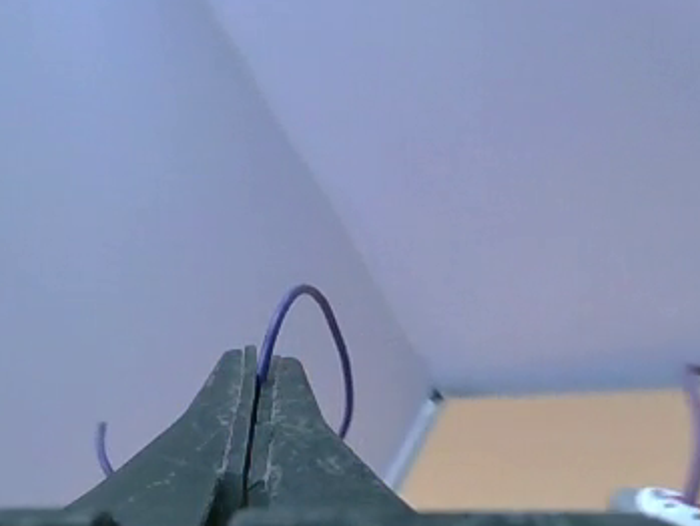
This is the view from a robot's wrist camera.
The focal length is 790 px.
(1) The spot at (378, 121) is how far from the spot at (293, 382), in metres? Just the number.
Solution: 0.849
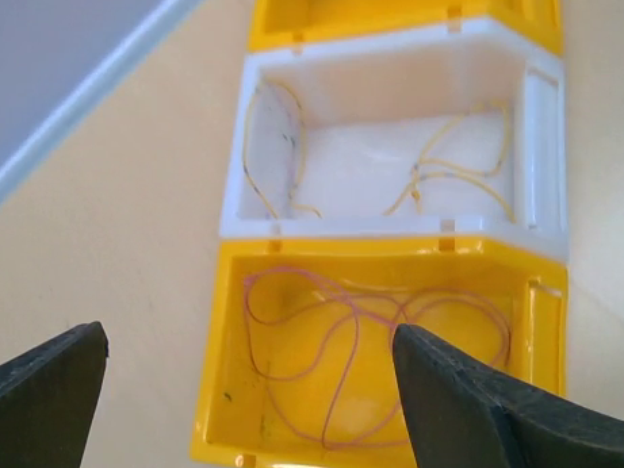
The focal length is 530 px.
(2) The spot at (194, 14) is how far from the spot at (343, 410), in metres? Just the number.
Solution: 0.363
